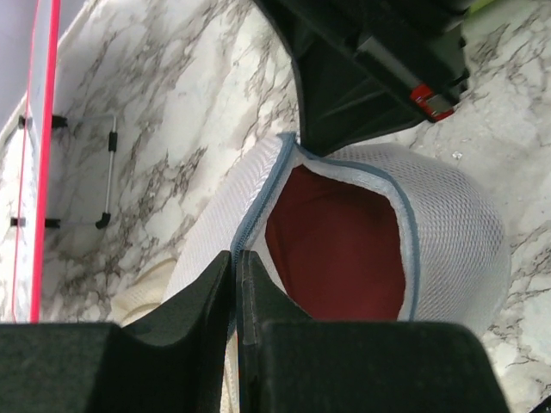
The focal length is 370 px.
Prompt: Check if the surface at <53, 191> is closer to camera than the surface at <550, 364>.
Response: nope

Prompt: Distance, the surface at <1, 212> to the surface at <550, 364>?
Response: Looks like 70.9 centimetres.

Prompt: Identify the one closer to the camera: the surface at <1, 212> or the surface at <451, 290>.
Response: Closer: the surface at <451, 290>

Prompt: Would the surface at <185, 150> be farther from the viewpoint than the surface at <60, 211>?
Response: nope

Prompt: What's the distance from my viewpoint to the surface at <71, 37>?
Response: Maybe 56.2 centimetres.

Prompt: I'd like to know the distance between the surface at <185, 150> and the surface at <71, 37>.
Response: About 31.2 centimetres, straight-line.

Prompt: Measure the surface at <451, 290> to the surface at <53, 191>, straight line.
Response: approx 53.3 centimetres

